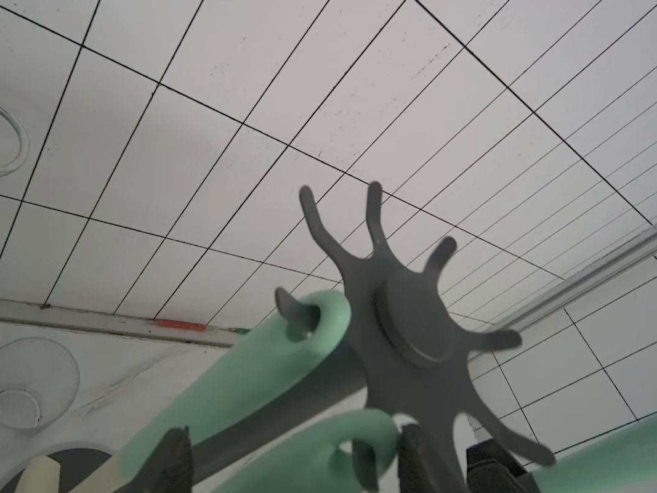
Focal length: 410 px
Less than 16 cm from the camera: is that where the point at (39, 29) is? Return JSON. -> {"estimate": false}
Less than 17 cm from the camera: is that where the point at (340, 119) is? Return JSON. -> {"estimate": false}
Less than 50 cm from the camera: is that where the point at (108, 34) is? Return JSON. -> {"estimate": true}
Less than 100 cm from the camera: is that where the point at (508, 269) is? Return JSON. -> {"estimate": true}
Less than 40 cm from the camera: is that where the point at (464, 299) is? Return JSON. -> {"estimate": false}
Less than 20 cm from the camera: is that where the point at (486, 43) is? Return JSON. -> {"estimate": false}
